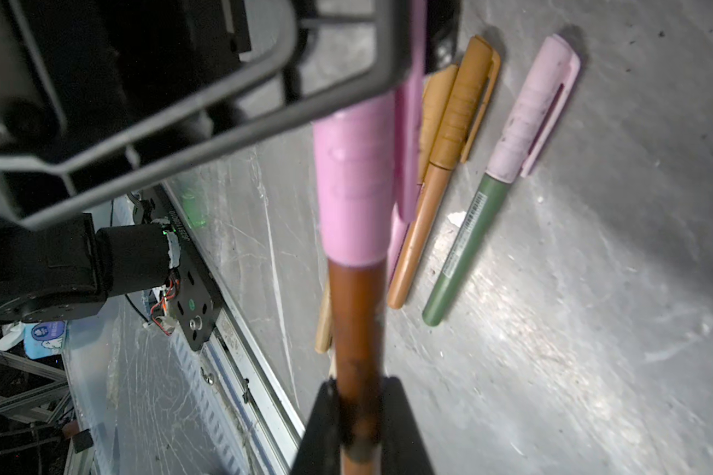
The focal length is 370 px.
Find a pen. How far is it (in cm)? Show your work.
Position in the image: (554, 72)
Edges: (436, 325), (567, 44)
Span in the image = √((567 - 436)² + (325 - 44)²) = 310 px
Actual span ≈ 13.3 cm
Depth = focal length × actual span / span in the image = 370 × 13.3 / 310 = 15.9 cm
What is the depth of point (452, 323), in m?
0.190
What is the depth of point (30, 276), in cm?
27.8
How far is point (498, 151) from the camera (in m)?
0.160
